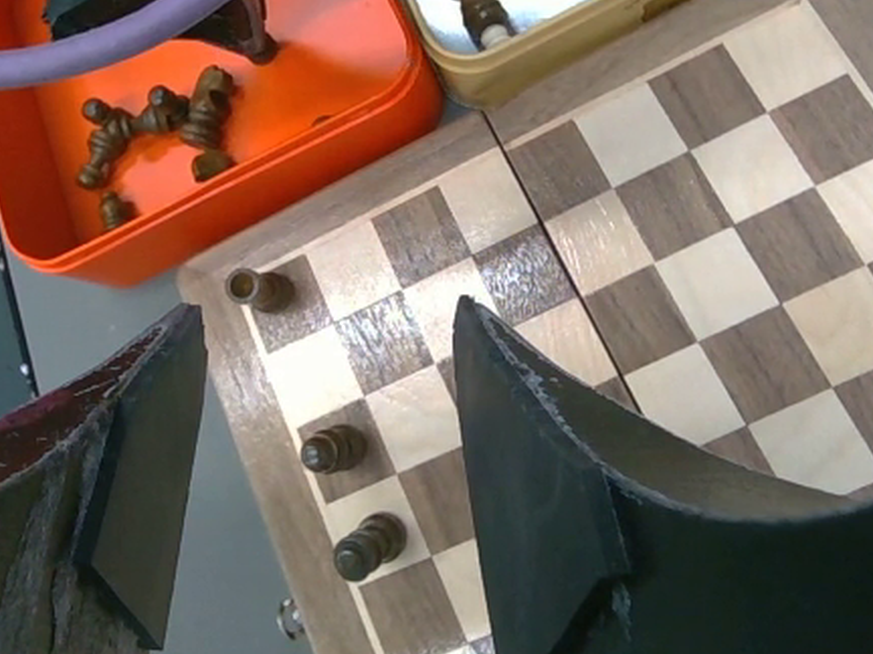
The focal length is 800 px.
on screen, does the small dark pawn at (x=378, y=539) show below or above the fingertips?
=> Below.
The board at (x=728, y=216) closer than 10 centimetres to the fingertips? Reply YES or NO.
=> NO.
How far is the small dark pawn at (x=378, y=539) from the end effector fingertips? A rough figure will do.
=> 14 centimetres.
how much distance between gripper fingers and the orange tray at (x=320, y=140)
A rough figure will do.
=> 16 centimetres.
